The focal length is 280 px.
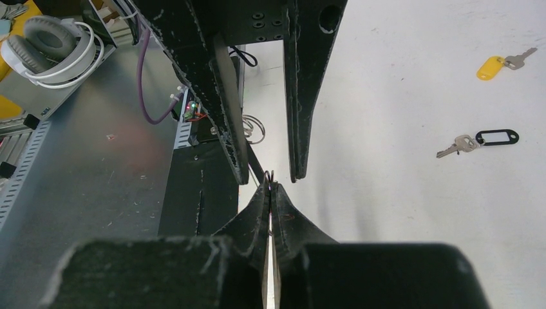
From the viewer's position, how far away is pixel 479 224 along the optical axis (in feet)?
1.045

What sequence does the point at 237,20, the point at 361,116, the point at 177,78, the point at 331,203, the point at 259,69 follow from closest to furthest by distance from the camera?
1. the point at 237,20
2. the point at 331,203
3. the point at 361,116
4. the point at 259,69
5. the point at 177,78

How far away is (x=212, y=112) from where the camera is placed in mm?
120

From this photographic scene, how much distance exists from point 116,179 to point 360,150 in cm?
41.8

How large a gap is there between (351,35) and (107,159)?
1.691 feet

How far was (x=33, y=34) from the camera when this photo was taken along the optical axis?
656 millimetres

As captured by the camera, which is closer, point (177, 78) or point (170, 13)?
point (170, 13)

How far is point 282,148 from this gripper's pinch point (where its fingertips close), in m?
0.289

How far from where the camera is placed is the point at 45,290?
1.365 ft

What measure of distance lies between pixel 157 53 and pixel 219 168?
380 mm

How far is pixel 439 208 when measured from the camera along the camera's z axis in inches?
13.29

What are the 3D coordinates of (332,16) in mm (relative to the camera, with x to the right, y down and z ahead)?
(20, -48, 95)

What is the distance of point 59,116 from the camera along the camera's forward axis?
24.52 inches

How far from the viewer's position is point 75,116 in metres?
0.608

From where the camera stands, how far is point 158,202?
1.458 feet

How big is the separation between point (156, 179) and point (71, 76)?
37.2cm

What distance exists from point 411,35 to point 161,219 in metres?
0.521

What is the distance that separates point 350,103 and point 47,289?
547mm

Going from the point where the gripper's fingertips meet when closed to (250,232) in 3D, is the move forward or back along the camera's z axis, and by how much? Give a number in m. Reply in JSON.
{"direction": "back", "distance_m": 0.067}

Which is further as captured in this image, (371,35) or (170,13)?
(371,35)

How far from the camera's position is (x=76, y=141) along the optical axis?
567mm

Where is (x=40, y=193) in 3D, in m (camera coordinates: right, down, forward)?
(-0.439, 0.069, 0.519)

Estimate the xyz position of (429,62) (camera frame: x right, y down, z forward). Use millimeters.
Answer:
(252, -152, 446)

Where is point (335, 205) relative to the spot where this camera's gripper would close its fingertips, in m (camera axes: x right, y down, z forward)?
(0.084, 0.047, 0.223)

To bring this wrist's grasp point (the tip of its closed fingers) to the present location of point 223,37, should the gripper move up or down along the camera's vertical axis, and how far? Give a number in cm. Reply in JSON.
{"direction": "up", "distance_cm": 7.7}

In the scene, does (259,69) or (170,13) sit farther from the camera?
(259,69)

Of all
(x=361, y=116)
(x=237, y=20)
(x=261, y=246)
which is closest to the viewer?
(x=261, y=246)
